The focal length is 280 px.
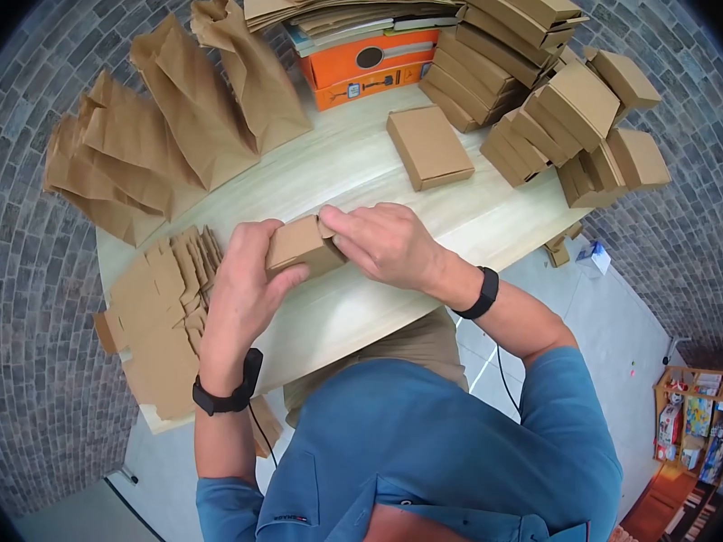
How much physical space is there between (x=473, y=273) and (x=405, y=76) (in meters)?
0.42

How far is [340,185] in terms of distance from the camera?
458 mm

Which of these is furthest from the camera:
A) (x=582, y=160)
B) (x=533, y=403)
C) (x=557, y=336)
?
(x=582, y=160)

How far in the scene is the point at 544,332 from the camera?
0.914 ft

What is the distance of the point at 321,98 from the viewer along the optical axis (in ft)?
1.45

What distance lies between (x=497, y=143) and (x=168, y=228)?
62.2 cm

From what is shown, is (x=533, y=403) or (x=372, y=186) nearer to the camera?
(x=533, y=403)

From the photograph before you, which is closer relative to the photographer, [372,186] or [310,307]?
[310,307]

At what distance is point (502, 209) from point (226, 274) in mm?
440

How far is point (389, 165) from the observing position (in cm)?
45.5

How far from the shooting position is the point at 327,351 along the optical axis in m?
0.41

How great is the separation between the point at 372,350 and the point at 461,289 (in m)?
0.28

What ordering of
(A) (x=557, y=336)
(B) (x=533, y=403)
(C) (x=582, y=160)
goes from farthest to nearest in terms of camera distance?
1. (C) (x=582, y=160)
2. (A) (x=557, y=336)
3. (B) (x=533, y=403)

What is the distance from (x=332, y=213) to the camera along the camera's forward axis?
0.28 metres

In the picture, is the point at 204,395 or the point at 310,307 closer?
the point at 204,395

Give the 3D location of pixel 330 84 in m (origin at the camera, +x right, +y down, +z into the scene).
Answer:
(-0.056, -0.337, 0.416)

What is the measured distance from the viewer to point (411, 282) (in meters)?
0.29

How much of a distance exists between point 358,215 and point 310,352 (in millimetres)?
233

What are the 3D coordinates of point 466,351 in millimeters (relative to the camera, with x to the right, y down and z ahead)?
(500, 382, 1211)

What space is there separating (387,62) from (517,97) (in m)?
0.24

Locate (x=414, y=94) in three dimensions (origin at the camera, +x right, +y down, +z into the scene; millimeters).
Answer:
(107, -361, 475)

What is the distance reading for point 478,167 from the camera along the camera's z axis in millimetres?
446

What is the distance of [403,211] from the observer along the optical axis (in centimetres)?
28.2
